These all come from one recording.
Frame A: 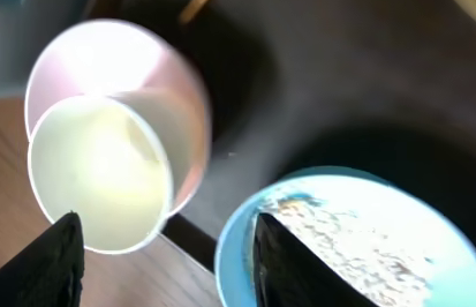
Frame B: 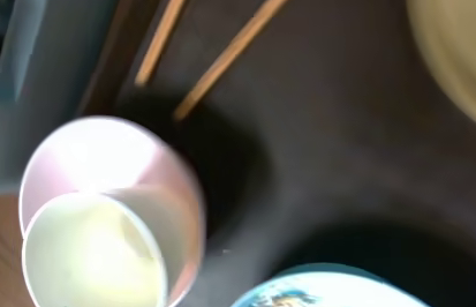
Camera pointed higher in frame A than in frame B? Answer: no
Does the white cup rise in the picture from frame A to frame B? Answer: no
